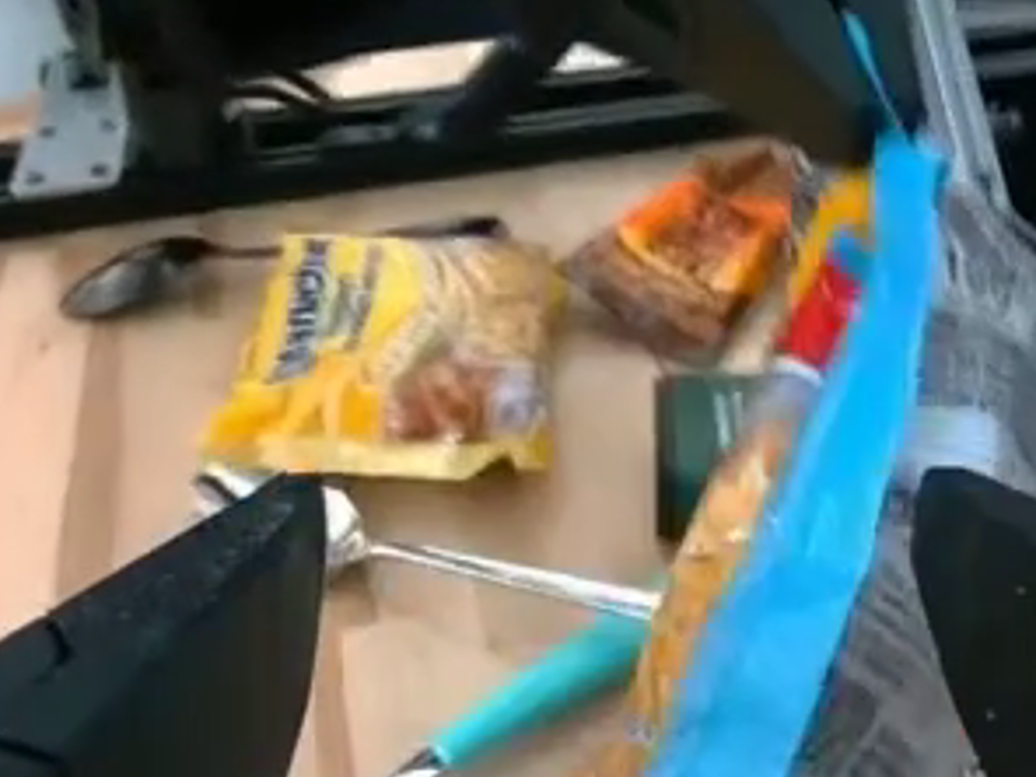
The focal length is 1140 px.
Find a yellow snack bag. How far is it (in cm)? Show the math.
Pixel: (397, 348)
Edge pixels: (247, 348), (544, 362)
Apparent size = √((544 − 247)² + (362 − 348)²) = 297 px
Physical size ≈ 10.9 cm
Depth = focal length × physical size ÷ apparent size = 1140 × 10.9 ÷ 297 = 41.8 cm
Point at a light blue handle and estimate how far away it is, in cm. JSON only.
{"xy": [586, 670], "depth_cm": 31.6}
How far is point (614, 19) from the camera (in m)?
0.189
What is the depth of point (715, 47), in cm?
16.3
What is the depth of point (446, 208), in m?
0.560
